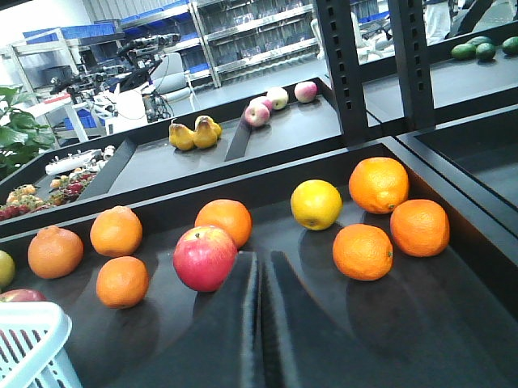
> From this photo, how wide is the lemon at (316,201)?
a) 12.0 cm
b) 5.9 cm
c) 8.4 cm
d) 4.2 cm
c
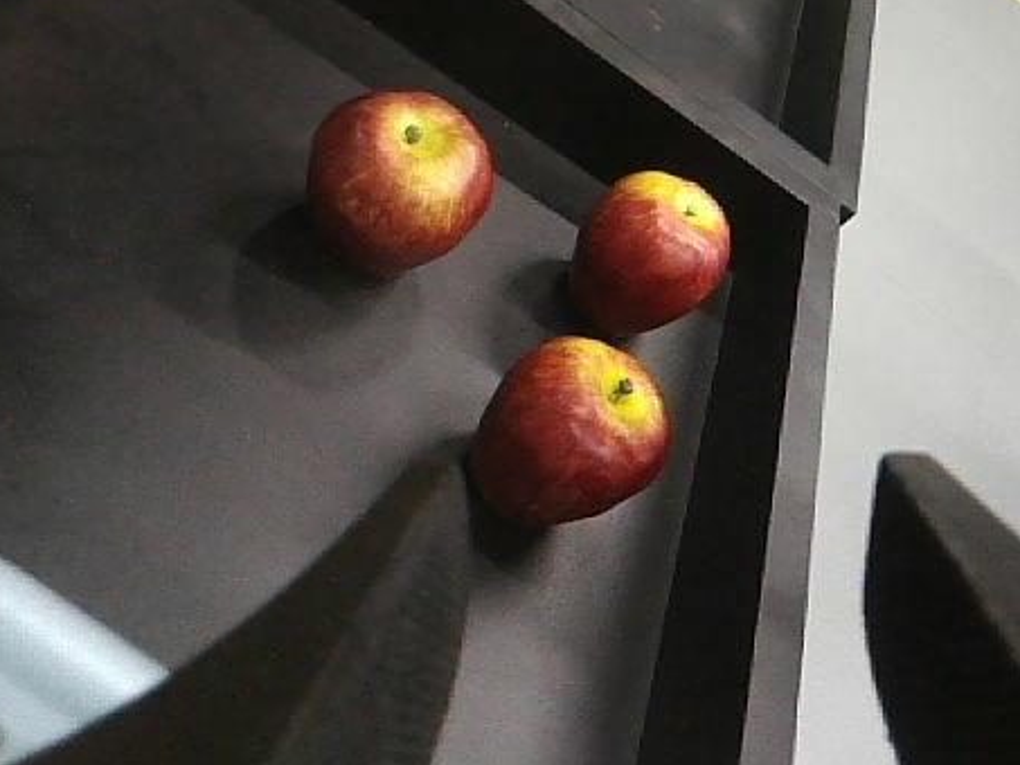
> From this photo, how wide is the brighter red apple at (401,172)?
a) 7.9 cm
b) 12.1 cm
a
